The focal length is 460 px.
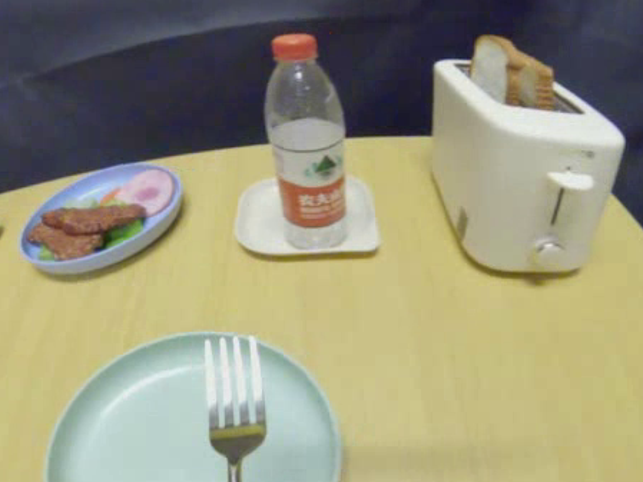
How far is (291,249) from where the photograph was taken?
17.77 inches

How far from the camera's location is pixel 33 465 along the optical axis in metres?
0.263

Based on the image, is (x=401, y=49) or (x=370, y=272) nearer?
(x=370, y=272)

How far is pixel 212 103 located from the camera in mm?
697

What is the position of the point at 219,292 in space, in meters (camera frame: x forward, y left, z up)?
(0.411, 0.092, -0.053)

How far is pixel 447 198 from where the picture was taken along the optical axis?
0.468 m

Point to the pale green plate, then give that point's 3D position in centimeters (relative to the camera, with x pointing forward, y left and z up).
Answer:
(123, 472), at (25.7, 13.5, -17.9)

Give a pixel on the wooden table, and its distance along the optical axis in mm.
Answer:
(467, 401), 303 mm

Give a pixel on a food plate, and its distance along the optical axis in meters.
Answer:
(102, 218), 0.476 meters

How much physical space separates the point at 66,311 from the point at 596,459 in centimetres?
49.2

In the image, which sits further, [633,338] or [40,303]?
[40,303]

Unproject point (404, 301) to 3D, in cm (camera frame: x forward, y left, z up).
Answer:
(38.9, -7.1, -5.6)

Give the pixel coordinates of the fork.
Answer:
(235, 429)

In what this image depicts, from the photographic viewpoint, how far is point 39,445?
27.9 centimetres

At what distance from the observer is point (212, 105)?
698 mm

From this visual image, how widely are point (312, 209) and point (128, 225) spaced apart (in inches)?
8.67

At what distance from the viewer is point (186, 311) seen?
1.293ft

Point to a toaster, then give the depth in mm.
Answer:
(521, 172), 328 mm

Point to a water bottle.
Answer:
[307,143]

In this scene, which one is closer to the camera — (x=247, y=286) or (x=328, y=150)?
(x=328, y=150)

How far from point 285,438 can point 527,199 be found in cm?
27.6

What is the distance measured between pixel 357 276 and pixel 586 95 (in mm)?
621

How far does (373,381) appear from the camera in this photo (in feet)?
1.062
